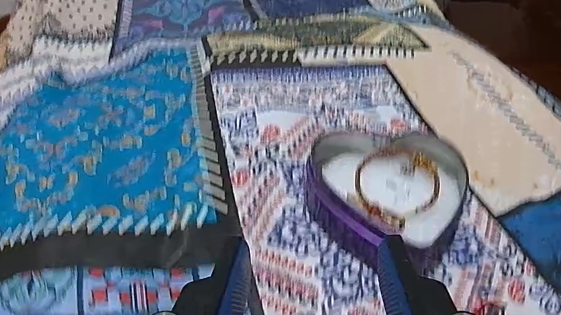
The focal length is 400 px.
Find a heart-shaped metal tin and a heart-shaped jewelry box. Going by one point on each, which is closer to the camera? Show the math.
Heart-shaped metal tin: pixel (348, 225), depth: about 20.8 cm
Heart-shaped jewelry box: pixel (338, 154), depth: about 25.0 cm
Compare the depths: 20.8 < 25.0
Answer: heart-shaped metal tin
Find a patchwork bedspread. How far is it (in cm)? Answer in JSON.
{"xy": [176, 73], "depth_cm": 36.0}
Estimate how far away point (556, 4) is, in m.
1.674
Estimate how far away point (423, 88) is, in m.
0.363
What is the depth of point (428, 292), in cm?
8.8
